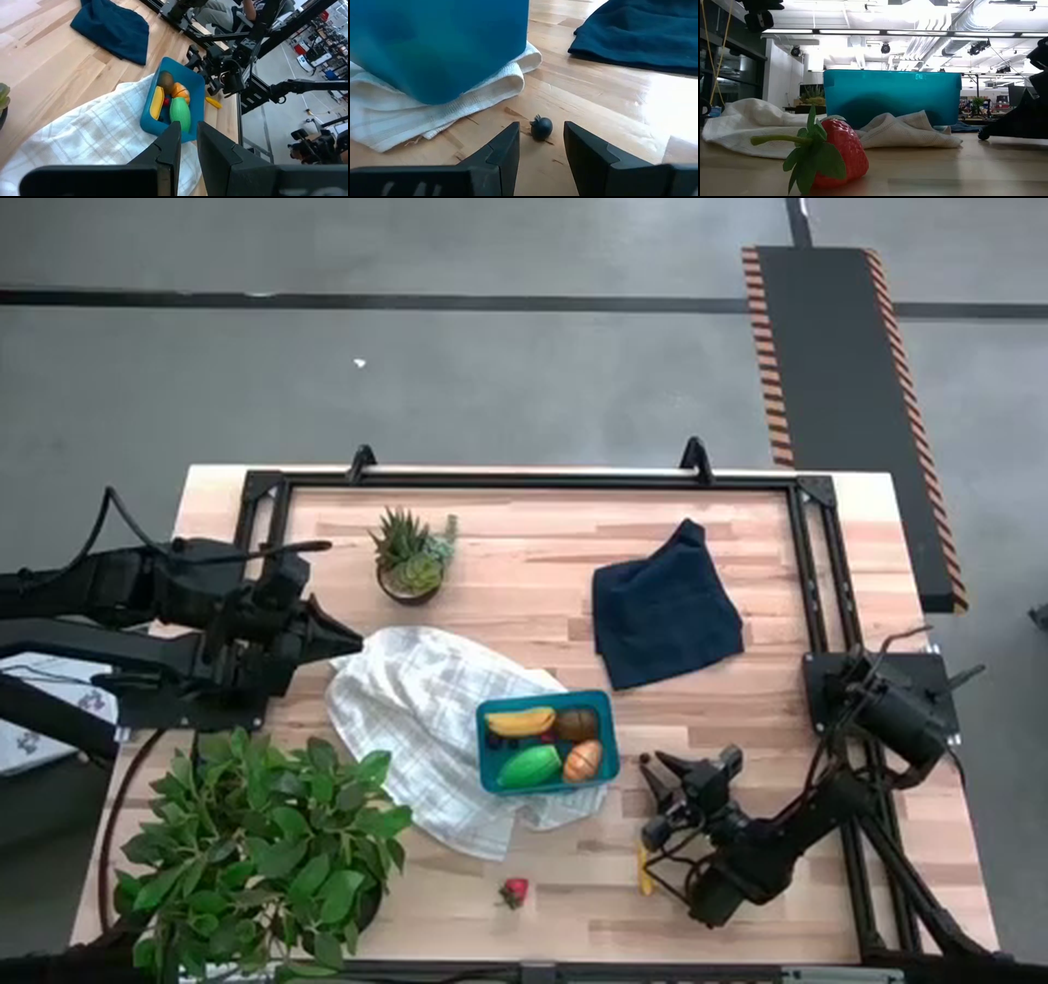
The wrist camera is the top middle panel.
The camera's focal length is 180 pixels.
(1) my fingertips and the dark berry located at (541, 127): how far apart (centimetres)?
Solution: The fingertips are 0.6 cm from the dark berry located at (541, 127).
